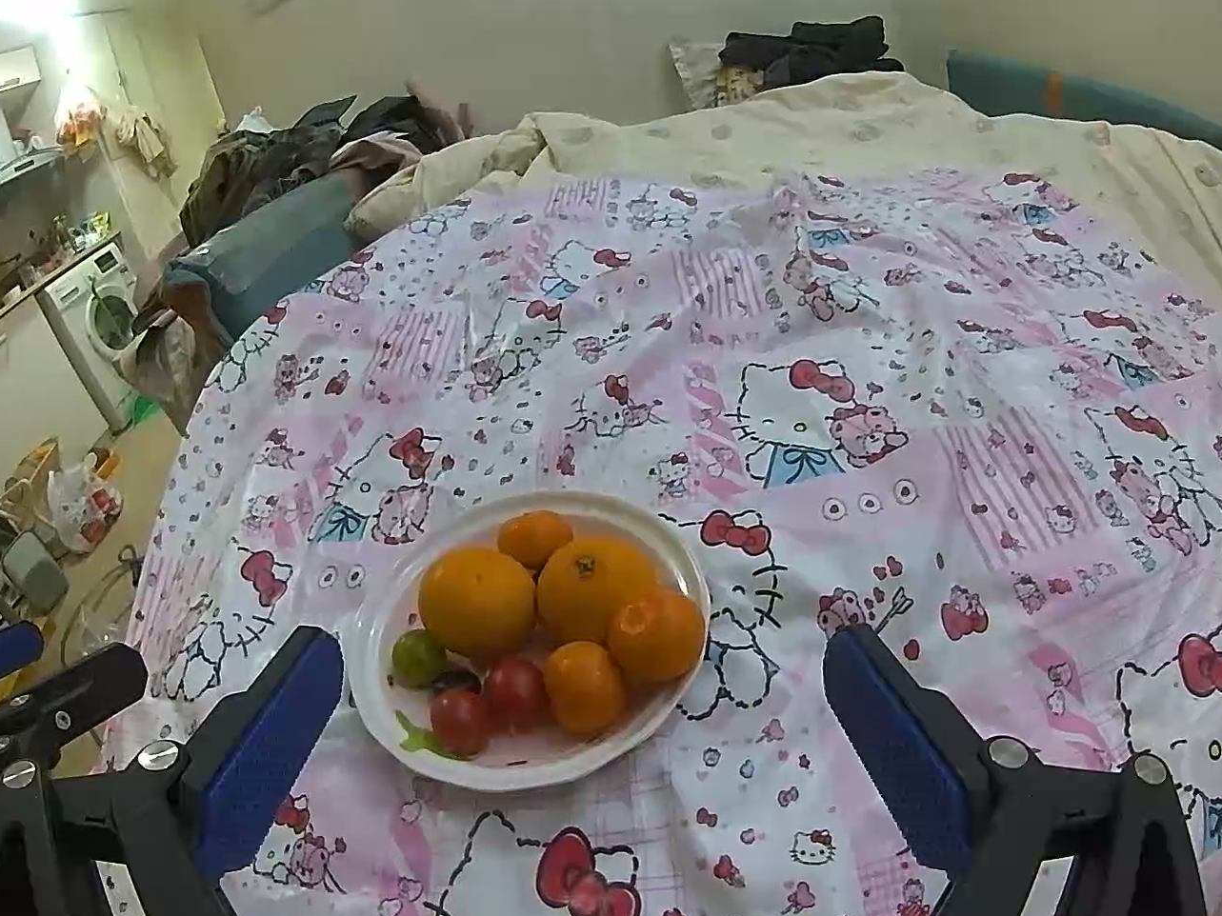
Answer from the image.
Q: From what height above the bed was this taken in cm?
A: It's 26.2 centimeters up.
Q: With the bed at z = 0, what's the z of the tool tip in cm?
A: The tips are 15.0 centimeters up.
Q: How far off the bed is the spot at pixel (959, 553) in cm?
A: It's 0.0 centimeters up.
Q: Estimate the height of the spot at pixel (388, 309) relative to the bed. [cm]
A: It's 1.9 centimeters up.
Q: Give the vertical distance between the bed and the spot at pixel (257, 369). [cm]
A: Its height is 5.0 centimeters.
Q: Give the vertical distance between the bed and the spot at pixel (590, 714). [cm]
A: Its height is 1.6 centimeters.
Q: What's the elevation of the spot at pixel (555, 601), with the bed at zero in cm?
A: Its height is 2.6 centimeters.
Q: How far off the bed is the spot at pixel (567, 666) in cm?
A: Its height is 2.6 centimeters.
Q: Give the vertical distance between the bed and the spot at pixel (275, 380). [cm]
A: It's 3.2 centimeters up.
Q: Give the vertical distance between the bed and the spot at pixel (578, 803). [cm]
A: Its height is 0.0 centimeters.
